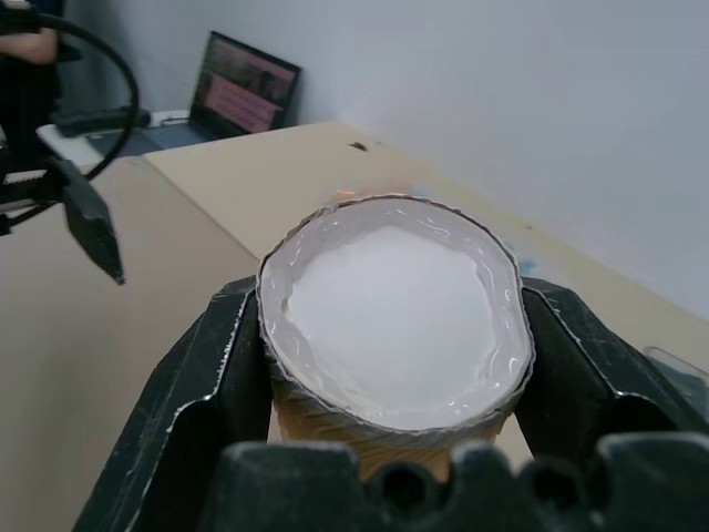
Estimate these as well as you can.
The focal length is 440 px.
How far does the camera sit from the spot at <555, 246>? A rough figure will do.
About 65 centimeters.
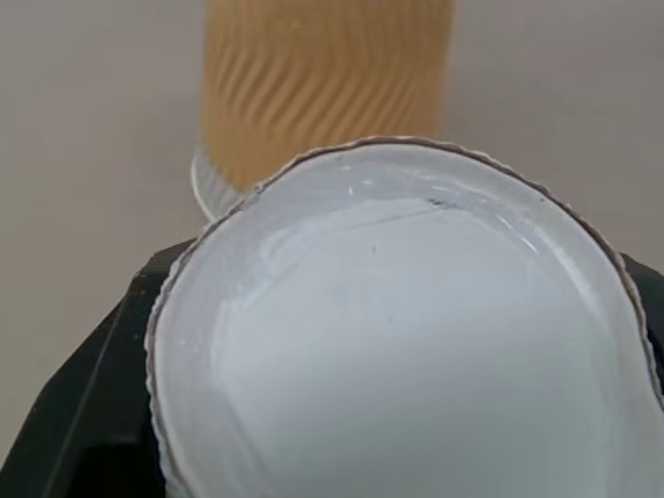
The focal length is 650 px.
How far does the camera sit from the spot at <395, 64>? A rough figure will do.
About 14 centimeters.
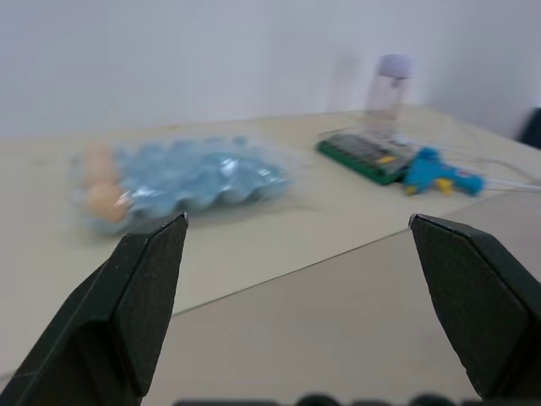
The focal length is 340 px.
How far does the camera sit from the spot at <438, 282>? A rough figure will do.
About 9 centimeters.
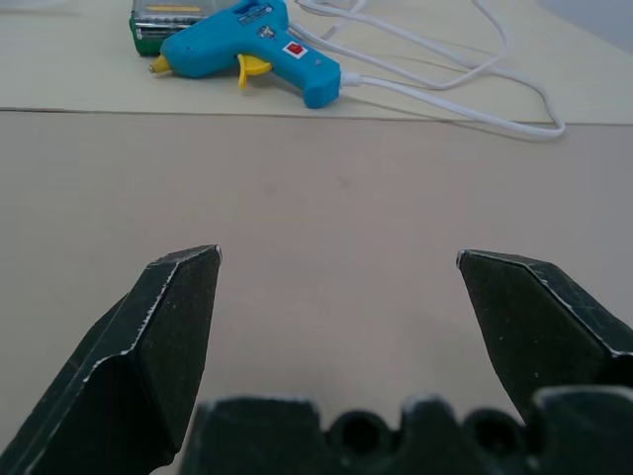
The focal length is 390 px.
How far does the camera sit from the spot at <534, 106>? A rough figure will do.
About 32 centimeters.
